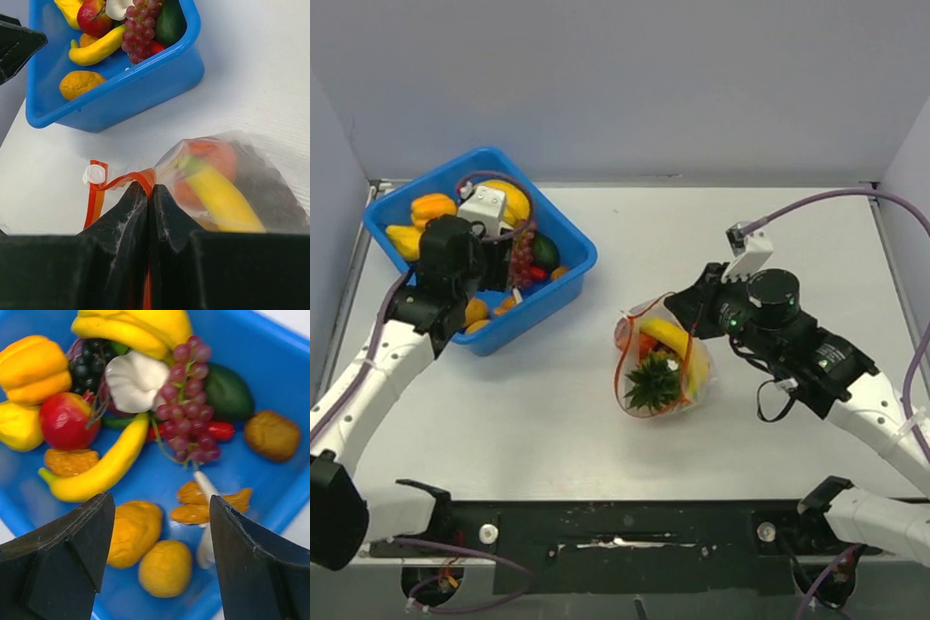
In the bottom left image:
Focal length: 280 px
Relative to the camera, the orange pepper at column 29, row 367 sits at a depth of 32.3 centimetres.
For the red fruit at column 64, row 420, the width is 6.0 centimetres.
